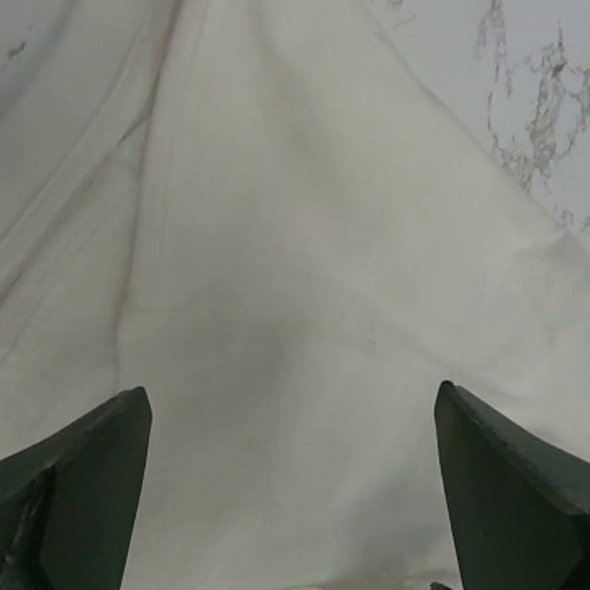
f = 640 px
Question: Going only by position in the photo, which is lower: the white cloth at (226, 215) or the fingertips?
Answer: the fingertips

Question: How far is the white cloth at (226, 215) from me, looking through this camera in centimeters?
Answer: about 21.6 cm

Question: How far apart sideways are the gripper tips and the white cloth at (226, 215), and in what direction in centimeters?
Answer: left: 2.1 cm

